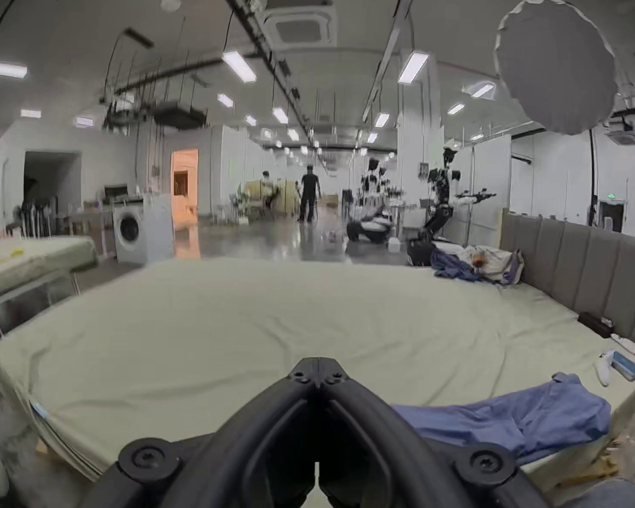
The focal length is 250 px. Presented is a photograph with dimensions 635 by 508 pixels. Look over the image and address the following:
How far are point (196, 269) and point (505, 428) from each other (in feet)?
4.156

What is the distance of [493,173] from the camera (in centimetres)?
260.8

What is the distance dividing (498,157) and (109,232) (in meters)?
5.368

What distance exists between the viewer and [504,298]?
0.868 metres

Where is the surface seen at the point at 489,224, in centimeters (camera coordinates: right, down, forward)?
(230.3, -40.2, 274.6)

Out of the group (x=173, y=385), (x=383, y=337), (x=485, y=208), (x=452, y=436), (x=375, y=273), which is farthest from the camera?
(x=485, y=208)

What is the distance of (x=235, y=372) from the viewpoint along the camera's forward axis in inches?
17.30

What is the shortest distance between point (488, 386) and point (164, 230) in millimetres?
3299

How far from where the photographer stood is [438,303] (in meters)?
0.839

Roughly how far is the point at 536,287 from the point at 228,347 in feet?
4.375

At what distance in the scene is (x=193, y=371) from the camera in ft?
1.377

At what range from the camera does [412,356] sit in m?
0.520

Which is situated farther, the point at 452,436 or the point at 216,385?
the point at 216,385

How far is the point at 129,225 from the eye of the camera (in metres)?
2.463

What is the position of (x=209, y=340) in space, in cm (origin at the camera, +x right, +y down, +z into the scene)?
(-26.6, 21.1, 54.4)

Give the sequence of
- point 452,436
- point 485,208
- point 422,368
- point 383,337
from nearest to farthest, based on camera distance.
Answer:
point 452,436, point 422,368, point 383,337, point 485,208

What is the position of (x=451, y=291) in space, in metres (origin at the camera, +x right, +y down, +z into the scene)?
(0.592, 0.166, 0.970)

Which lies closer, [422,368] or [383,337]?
[422,368]

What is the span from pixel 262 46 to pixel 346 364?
4808 mm

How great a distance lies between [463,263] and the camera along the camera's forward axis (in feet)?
3.816

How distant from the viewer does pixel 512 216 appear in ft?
3.620

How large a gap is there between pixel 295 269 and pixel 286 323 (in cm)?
56.8

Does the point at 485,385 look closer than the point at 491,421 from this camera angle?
No
